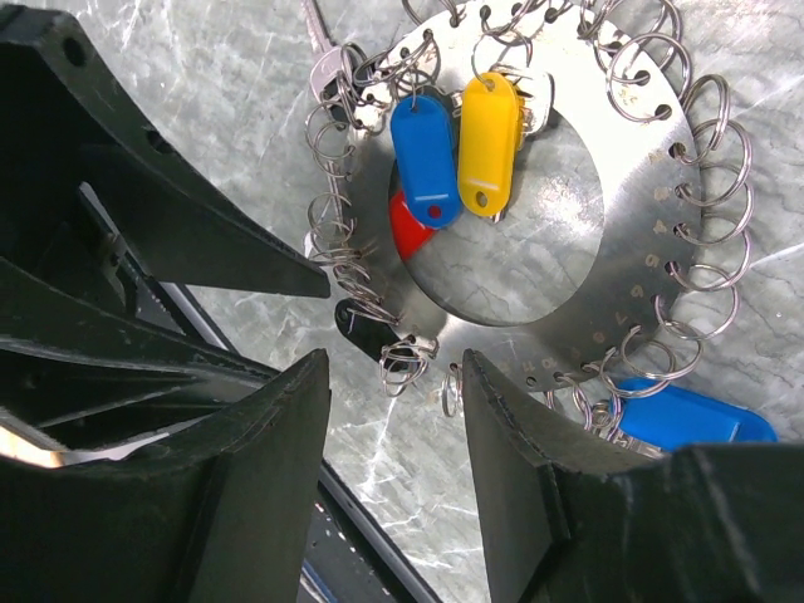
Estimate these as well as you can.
Suppose the silver key @ (324, 50) and the yellow-headed key @ (493, 103) swapped spots. In the image, which side of the yellow-headed key @ (493, 103) would the silver key @ (324, 50) then be on: left or right?
right
If the silver key @ (324, 50) and the yellow-headed key @ (493, 103) swapped places, would the silver key @ (324, 50) end up farther right in the picture?
yes
If a gradient fades the image to black at its bottom edge, which of the red tag @ (411, 235) or the yellow-headed key @ (493, 103) would be dimmed more?
the red tag
